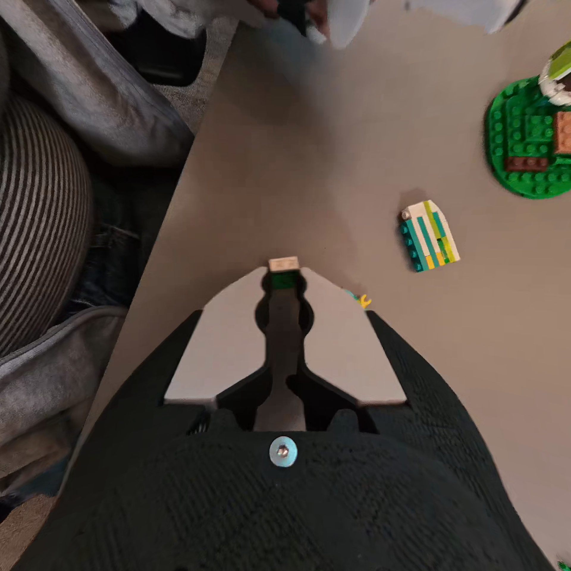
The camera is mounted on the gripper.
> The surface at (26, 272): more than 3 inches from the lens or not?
Yes
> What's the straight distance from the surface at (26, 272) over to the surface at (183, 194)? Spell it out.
Five inches
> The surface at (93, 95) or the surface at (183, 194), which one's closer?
The surface at (183, 194)
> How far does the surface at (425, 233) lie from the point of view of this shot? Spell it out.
Six inches
